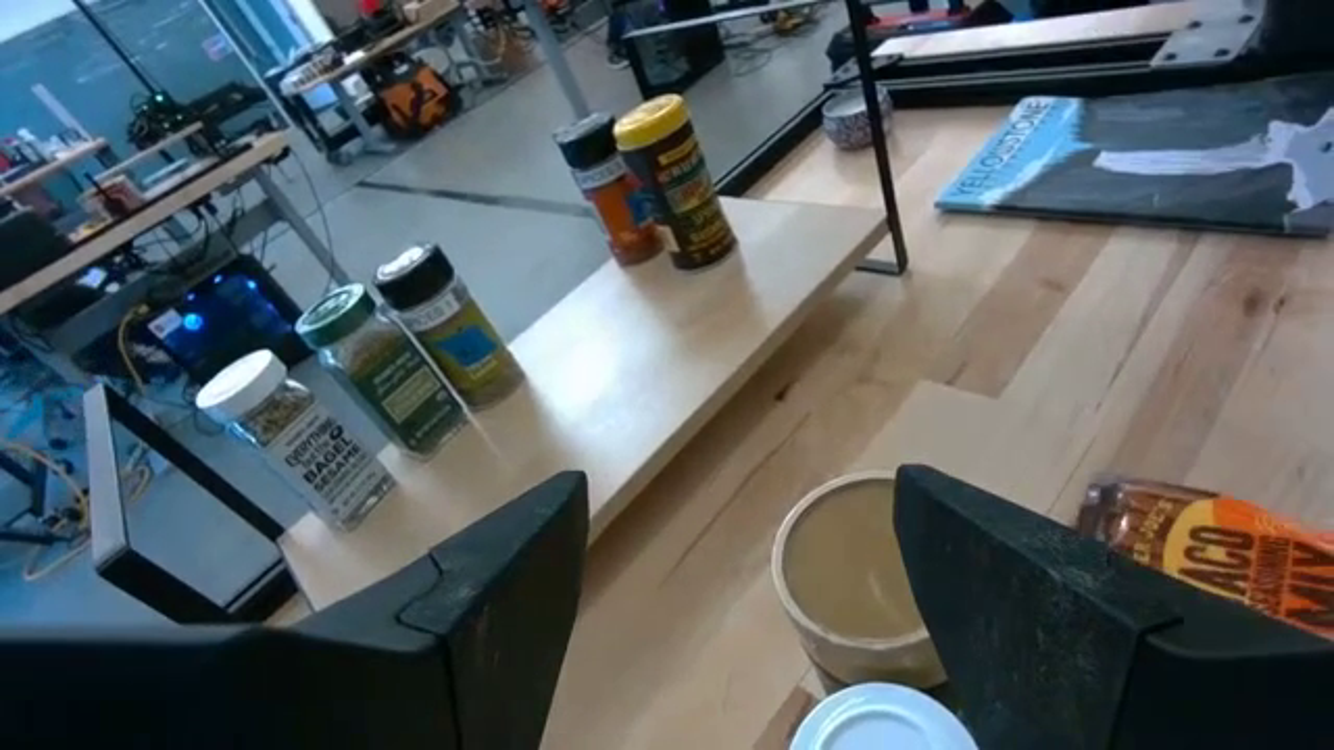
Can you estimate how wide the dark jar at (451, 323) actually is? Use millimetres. 40 millimetres
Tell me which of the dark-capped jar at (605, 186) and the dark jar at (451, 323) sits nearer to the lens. the dark jar
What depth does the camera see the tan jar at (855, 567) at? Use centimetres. 19.8 centimetres
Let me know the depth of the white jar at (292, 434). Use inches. 14.6 inches
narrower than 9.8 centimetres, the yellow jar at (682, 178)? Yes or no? yes
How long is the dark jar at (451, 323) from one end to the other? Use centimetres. 10.5 centimetres
